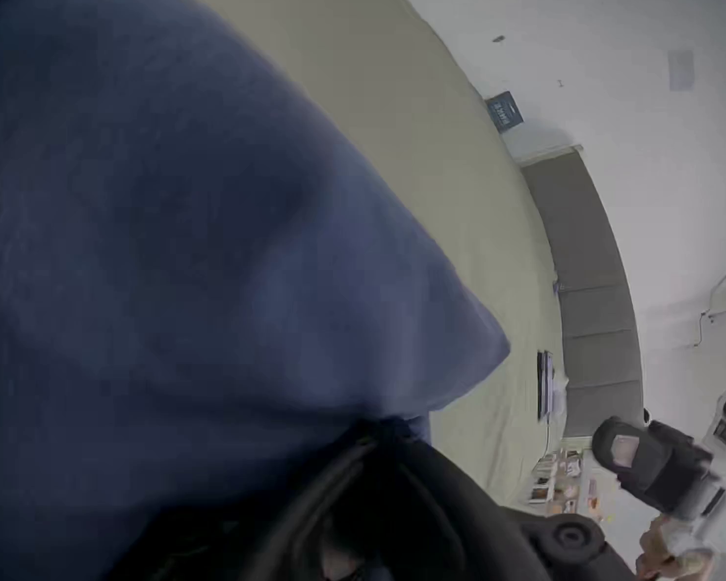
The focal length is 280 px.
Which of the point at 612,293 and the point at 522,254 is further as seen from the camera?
the point at 612,293

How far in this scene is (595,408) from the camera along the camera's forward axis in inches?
23.69

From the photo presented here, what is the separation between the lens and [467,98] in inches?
20.43

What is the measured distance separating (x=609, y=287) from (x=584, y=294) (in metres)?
0.10

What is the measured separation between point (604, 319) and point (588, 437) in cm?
38.5

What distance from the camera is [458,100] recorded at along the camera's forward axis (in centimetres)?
41.7

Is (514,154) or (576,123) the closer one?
(576,123)

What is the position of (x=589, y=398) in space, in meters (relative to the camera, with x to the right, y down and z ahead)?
(0.694, 0.329, 0.625)

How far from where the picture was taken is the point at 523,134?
97.2 centimetres

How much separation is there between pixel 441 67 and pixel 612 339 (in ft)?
2.93

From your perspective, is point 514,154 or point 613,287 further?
point 514,154

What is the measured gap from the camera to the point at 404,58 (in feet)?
0.84

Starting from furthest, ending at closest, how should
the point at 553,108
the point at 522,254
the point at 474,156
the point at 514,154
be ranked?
1. the point at 514,154
2. the point at 553,108
3. the point at 522,254
4. the point at 474,156

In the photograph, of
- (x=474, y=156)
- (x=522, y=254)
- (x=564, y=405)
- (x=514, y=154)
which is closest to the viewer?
(x=474, y=156)

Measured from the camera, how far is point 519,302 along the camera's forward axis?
0.39 meters

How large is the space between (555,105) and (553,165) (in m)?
0.27

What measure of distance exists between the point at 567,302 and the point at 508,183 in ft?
1.61

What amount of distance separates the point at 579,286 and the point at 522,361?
0.64 meters

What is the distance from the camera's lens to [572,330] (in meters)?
0.73

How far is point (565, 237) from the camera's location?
83.5cm

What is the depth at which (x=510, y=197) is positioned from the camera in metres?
0.54

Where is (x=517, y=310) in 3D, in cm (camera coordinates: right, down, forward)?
(22.6, 2.8, 36.8)

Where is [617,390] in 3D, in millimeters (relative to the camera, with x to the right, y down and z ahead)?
(777, 300, 576)
